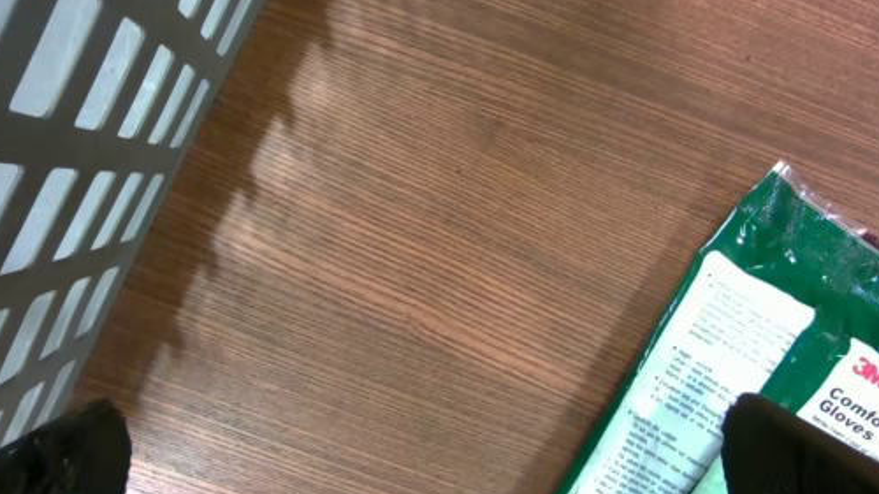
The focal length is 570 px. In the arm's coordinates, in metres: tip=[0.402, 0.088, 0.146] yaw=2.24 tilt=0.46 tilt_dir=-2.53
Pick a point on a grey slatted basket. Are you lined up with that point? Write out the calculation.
Grey slatted basket: pixel (57, 21)
Going straight down, the gripper lands at: (415, 306)
Error right in the picture ~ -0.075 m
Error up in the picture ~ 0.075 m
Picture right, in the arm's axes = (cos(yaw), sin(yaw)) = (cos(2.24), sin(2.24)) = (-0.620, 0.784)
Picture up, in the arm's axes = (-sin(yaw), cos(yaw)) = (-0.784, -0.620)
Move = error right * picture right + error up * picture up = -0.075 * (-0.620, 0.784) + 0.075 * (-0.784, -0.620) = (-0.012, -0.105) m
Goal = tip + move = (0.402, 0.088) + (-0.012, -0.105) = (0.390, -0.017) m
Distance to move = sqrt((-0.012)**2 + (-0.105)**2) = 0.106 m
Lined up (within 0.02 m)? 0.106 >= 0.02, so no
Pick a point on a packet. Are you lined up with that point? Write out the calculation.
Packet: pixel (802, 297)
Going straight down, the gripper lands at: (415, 306)
Error right in the picture ~ 0.168 m
Error up in the picture ~ 0.006 m
Picture right, in the arm's axes = (cos(yaw), sin(yaw)) = (cos(2.24), sin(2.24)) = (-0.620, 0.784)
Picture up, in the arm's axes = (-sin(yaw), cos(yaw)) = (-0.784, -0.620)
Move = error right * picture right + error up * picture up = 0.168 * (-0.620, 0.784) + 0.006 * (-0.784, -0.620) = (-0.109, 0.128) m
Goal = tip + move = (0.402, 0.088) + (-0.109, 0.128) = (0.293, 0.216) m
Distance to move = sqrt((-0.109)**2 + 0.128**2) = 0.168 m
Lined up (within 0.02 m)? 0.168 >= 0.02, so no
